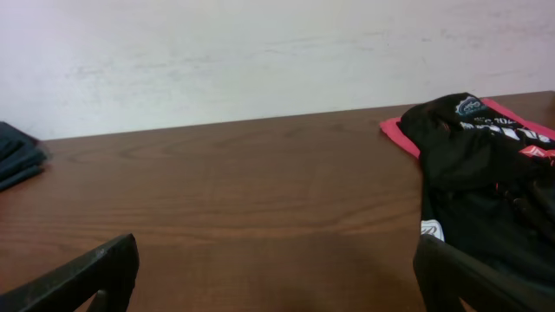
> Teleop here — fingers closer to the black garment at (x=488, y=193) or the small white tag at (x=430, y=226)?
small white tag
